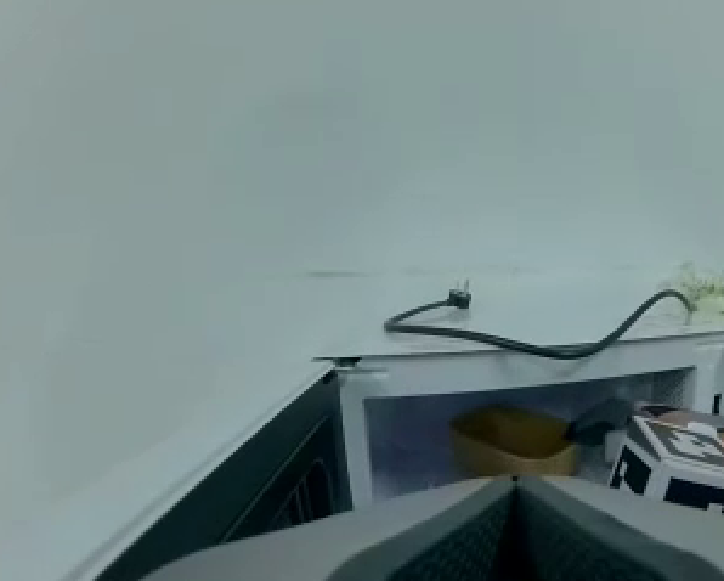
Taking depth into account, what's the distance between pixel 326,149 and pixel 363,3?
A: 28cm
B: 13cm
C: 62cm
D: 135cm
A
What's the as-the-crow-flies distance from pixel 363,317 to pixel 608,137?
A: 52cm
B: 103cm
A
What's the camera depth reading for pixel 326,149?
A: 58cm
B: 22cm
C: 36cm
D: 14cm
A
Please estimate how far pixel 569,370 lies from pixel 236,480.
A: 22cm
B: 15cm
A
